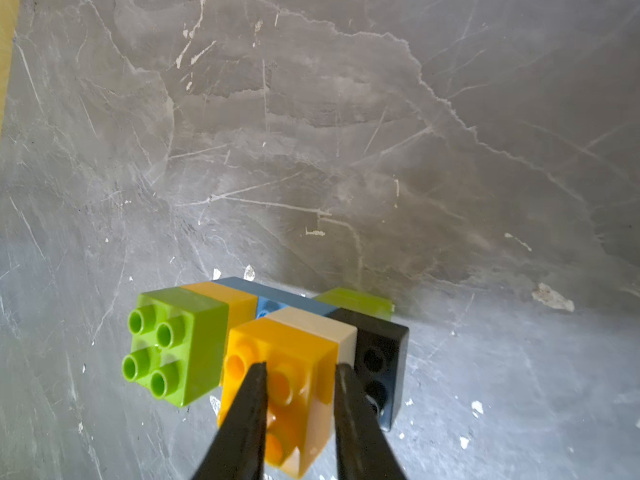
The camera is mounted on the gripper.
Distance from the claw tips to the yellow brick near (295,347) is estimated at 0.5 inches.
